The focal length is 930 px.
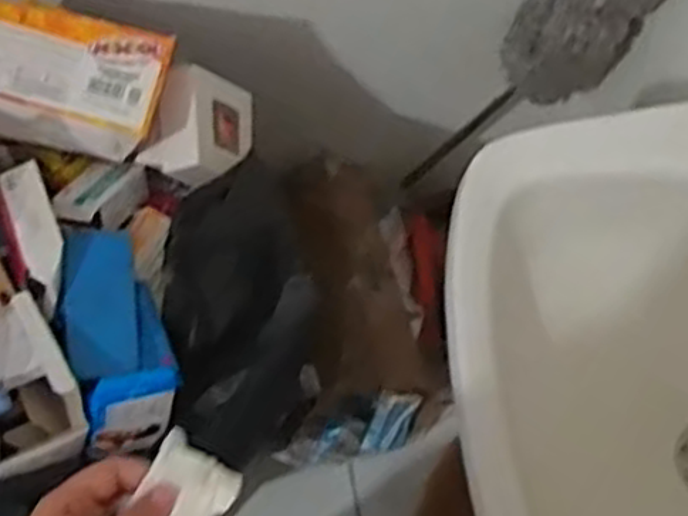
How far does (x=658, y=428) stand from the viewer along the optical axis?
2.488 feet

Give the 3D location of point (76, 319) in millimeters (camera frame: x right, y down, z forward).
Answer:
(-230, 53, 799)

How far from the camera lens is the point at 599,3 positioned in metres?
0.97

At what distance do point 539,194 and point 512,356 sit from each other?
5.57 inches

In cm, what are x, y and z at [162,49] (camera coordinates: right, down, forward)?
(-16.5, -19.0, 85.6)

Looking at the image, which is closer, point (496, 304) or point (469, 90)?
point (496, 304)

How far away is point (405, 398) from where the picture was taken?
1266mm

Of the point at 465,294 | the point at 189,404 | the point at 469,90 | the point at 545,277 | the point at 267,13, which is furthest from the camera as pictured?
the point at 469,90

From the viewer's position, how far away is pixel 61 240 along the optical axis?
0.79m

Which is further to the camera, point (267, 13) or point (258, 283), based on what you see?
point (267, 13)

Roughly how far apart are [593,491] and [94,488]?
0.46 metres

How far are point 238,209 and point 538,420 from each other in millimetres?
327

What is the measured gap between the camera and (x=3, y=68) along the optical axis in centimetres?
84.0

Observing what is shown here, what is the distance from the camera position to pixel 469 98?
1.19 metres

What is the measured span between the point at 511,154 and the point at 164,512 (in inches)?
14.69

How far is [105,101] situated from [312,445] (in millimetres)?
624

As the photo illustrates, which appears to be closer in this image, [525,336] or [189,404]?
[525,336]

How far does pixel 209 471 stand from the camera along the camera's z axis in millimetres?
475

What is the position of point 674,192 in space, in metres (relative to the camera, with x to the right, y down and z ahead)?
(0.247, -0.049, 0.698)

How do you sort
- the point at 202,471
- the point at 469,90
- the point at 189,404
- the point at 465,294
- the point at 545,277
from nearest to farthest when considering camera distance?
the point at 202,471
the point at 465,294
the point at 545,277
the point at 189,404
the point at 469,90

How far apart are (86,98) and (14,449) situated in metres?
0.32

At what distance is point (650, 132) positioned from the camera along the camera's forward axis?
2.293 ft

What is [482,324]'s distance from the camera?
25.90 inches
